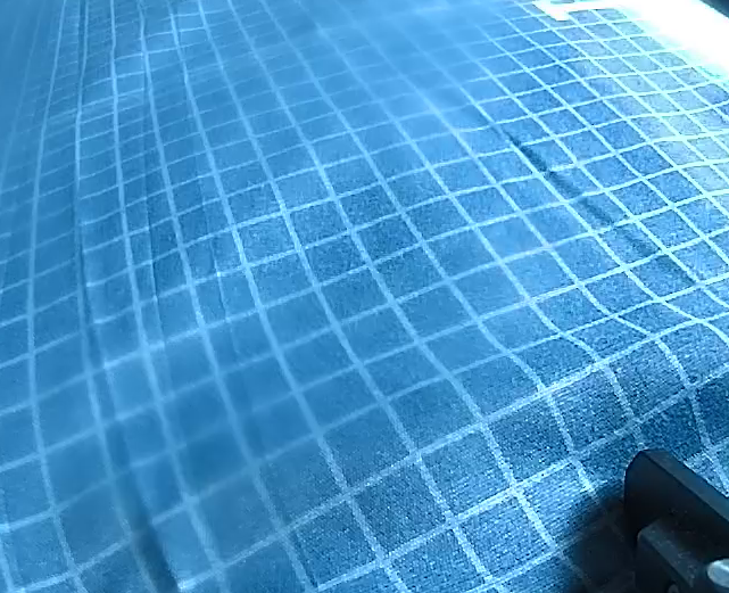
the depth at the surface at (634, 428)? A rough figure will do. Answer: 88 mm
I'm trying to figure out if the surface at (405, 446) or the surface at (690, 505) is closer to the camera. Which? Answer: The surface at (690, 505)
From the camera, how far is the surface at (419, 396)? A rough figure will do. Answer: 98 mm
the depth at the surface at (566, 365)? A rough figure will do. Answer: 97 mm
Checking: how far is the surface at (490, 349) from my camera right now? A rough figure will do. Answer: 102 mm
the depth at the surface at (486, 482)? A rough figure will do. Answer: 87 mm
